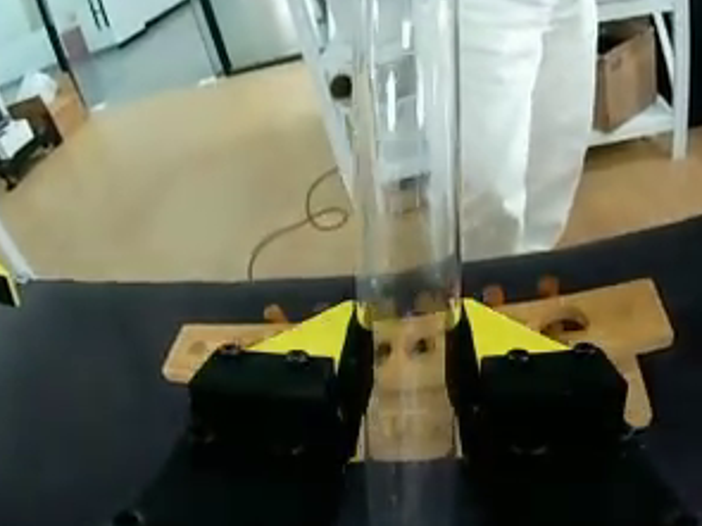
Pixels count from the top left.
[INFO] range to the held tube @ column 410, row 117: 9 centimeters
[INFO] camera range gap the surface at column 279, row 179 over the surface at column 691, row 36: 83 centimeters
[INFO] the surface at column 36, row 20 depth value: 336 centimeters
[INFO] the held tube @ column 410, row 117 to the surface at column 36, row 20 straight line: 467 centimeters
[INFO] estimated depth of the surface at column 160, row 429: 32 centimeters
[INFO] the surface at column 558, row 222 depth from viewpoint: 123 centimeters
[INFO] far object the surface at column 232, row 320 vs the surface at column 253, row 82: the surface at column 253, row 82
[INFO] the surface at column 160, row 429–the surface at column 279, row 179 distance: 185 centimeters
